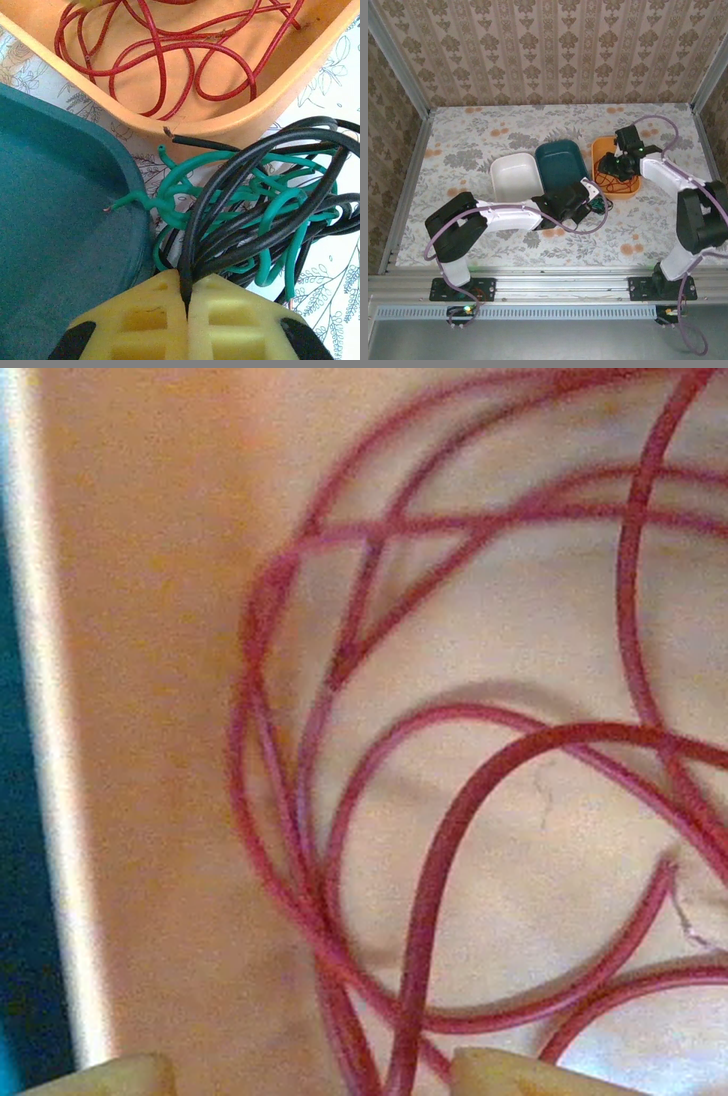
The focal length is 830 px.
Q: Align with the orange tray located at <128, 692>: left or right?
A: left
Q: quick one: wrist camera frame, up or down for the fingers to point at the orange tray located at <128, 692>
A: up
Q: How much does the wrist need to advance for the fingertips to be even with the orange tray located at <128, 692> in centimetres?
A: 5.4 centimetres
